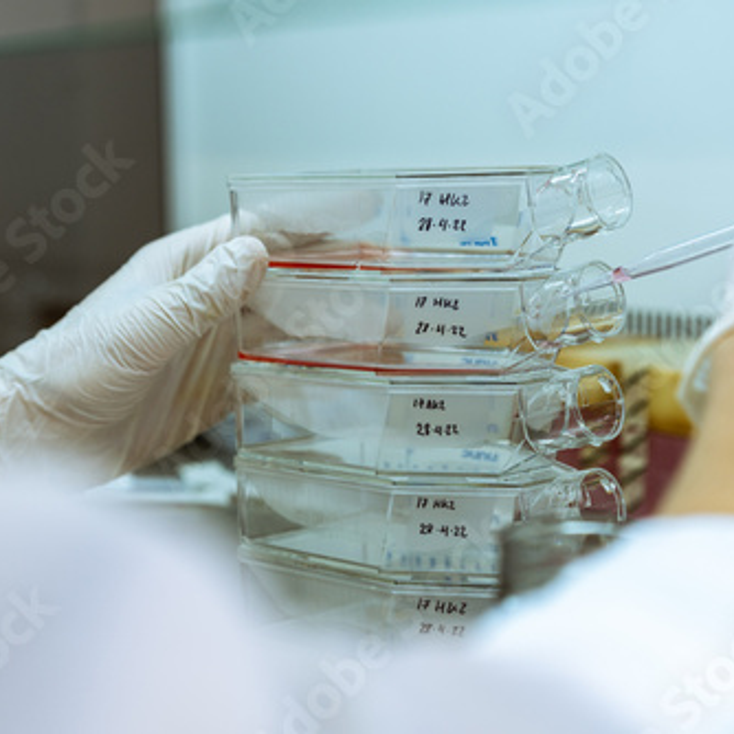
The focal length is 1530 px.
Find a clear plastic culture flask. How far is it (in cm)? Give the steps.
Location: (431, 212)
Opposite edges: (234, 220), (629, 207)
Apparent size = √((629 − 234)² + (220 − 207)²) = 395 px
Physical size ≈ 13.5 cm
Distance from the camera = focal length × physical size ÷ apparent size = 1530 × 13.5 ÷ 395 = 52.3 cm
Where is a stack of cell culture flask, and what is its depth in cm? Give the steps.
Location: (418, 385)
Opposite edges: (335, 623), (488, 170)
Apparent size = √((488 − 335)² + (623 − 170)²) = 478 px
Physical size ≈ 16.3 cm
Distance from the camera = focal length × physical size ÷ apparent size = 1530 × 16.3 ÷ 478 = 52.2 cm
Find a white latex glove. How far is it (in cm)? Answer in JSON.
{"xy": [115, 365], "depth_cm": 60.9}
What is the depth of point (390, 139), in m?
0.823
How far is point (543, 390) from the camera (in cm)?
51.5
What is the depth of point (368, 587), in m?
0.522
